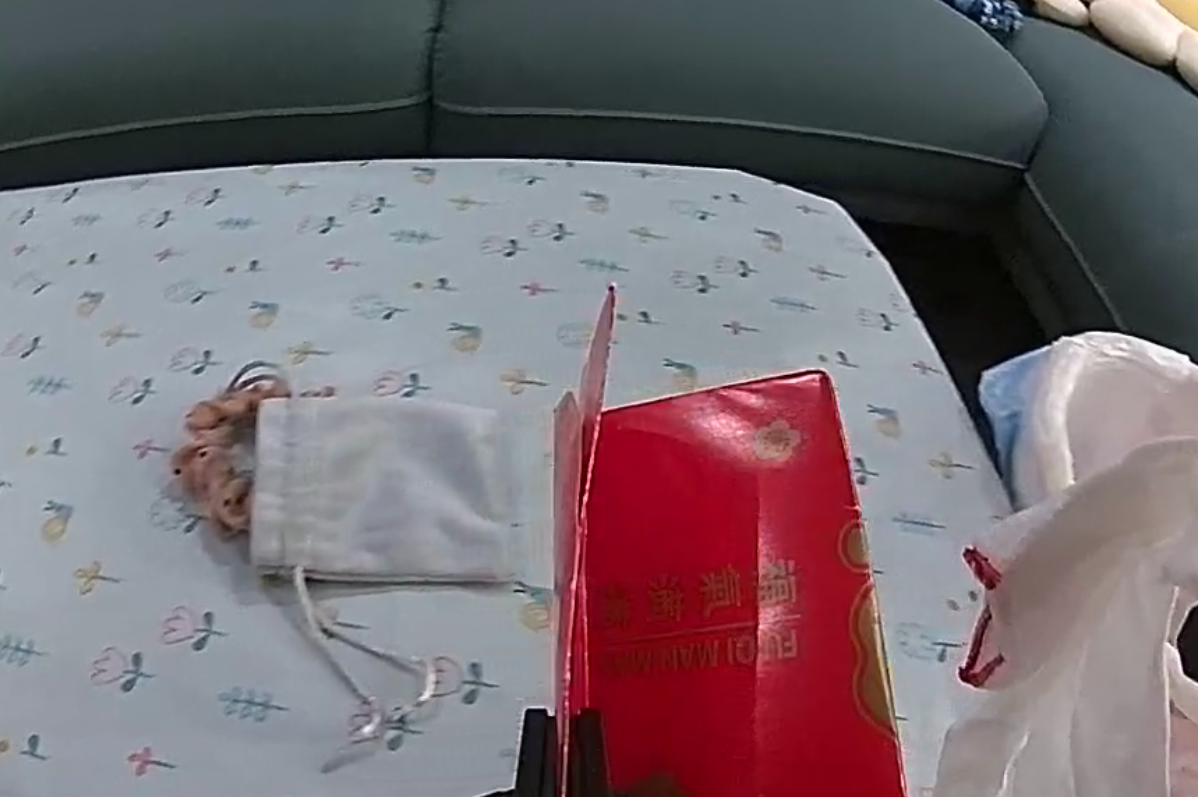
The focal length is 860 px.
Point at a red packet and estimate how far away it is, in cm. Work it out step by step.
Location: (718, 601)
Edge pixels: (565, 674), (877, 624)
Apparent size = √((877 - 565)² + (674 - 624)²) = 316 px
Real size ≈ 4.9 cm
Depth = focal length × real size / apparent size = 860 × 4.9 / 316 = 13.3 cm
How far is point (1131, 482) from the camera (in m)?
0.16
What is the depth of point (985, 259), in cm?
118.9
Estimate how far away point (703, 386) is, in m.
0.37
